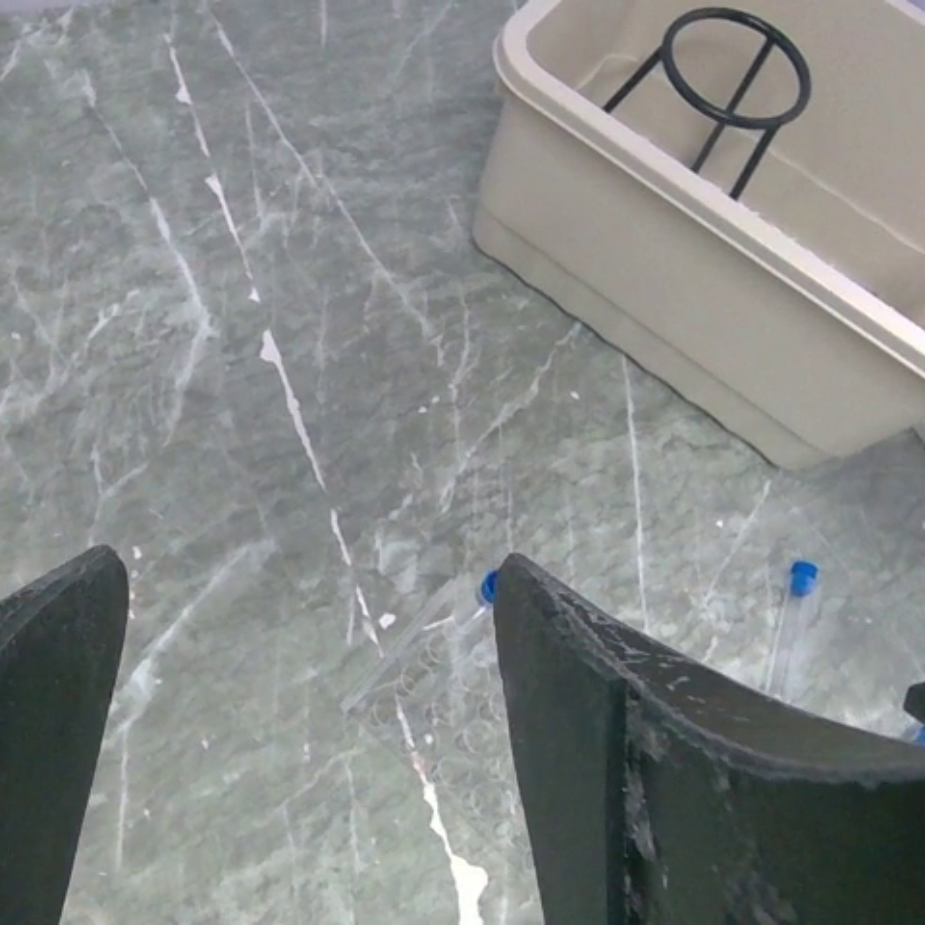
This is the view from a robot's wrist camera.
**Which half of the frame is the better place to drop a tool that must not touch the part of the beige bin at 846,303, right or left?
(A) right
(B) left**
(B) left

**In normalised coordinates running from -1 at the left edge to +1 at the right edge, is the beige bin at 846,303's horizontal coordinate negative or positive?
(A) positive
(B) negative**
(A) positive

